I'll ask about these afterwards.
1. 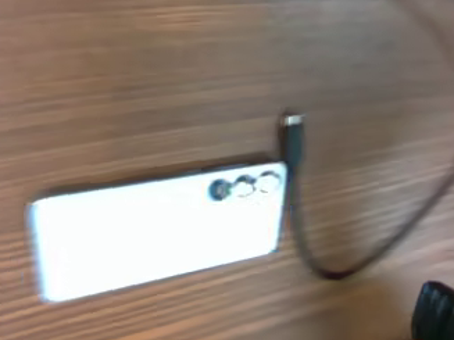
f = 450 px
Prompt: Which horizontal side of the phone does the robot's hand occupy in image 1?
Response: right

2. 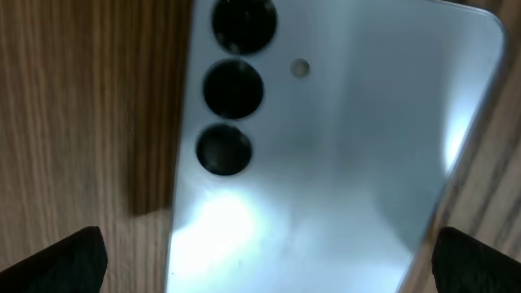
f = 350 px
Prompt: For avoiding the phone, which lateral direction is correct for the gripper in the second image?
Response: left

